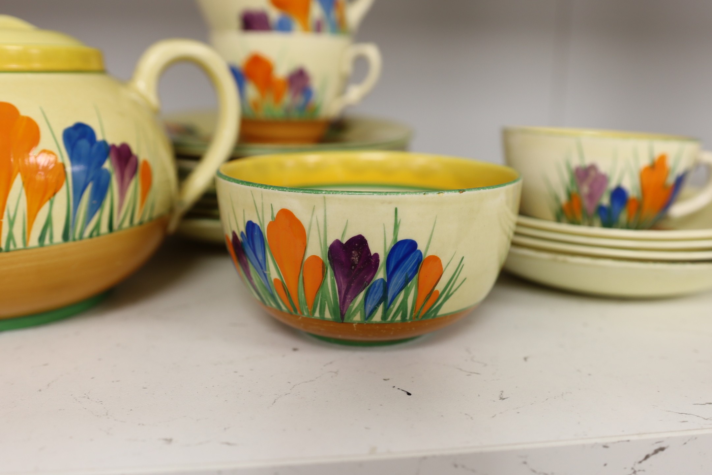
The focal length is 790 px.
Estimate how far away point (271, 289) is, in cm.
28.2
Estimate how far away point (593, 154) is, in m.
0.34
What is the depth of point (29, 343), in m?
0.30
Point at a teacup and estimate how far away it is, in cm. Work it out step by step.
Position in the image: (368, 237)
Opposite edges: (225, 235), (509, 241)
Size in pixels = √((509 - 225)² + (241 - 235)²) = 284 px
True size ≈ 9.9 cm
Distance = focal length × true size / size in pixels = 790 × 9.9 / 284 = 27.5 cm
